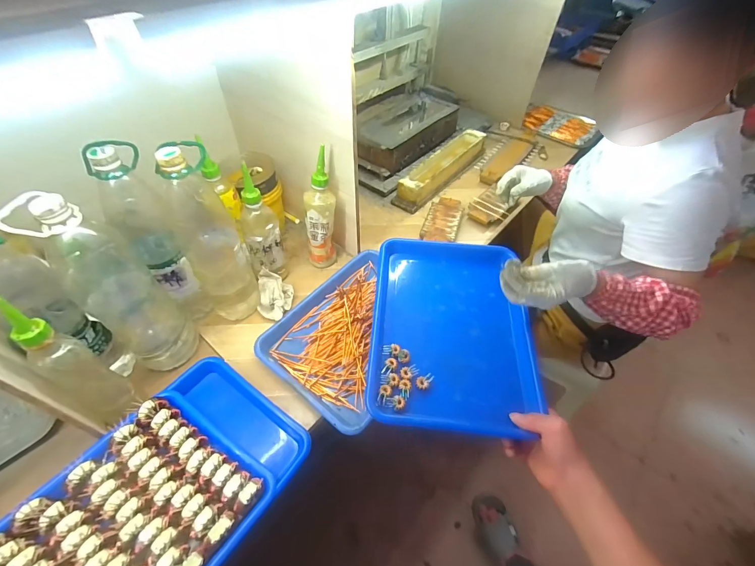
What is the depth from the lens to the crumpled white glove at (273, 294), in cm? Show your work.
Opposite edges: (274, 273), (275, 321)
Actual span across the line of sight ≈ 9.5 cm
Span in the image = √((275 - 274)² + (321 - 273)²) = 48 px
Focal length ≈ 340 px
Distance = focal length × actual span / span in the image = 340 × 9.5 / 48 = 67.3 cm
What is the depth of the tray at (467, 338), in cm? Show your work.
Opposite edges: (456, 243), (456, 432)
Actual span across the line of sight ≈ 30.8 cm
Span in the image = 432 - 243 = 189 px
Distance = focal length × actual span / span in the image = 340 × 30.8 / 189 = 55.4 cm
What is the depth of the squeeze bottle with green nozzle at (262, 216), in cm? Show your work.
Opposite edges: (244, 161), (266, 270)
Actual span across the line of sight ≈ 21.1 cm
Span in the image = √((266 - 244)² + (270 - 161)²) = 111 px
Distance = focal length × actual span / span in the image = 340 × 21.1 / 111 = 64.6 cm
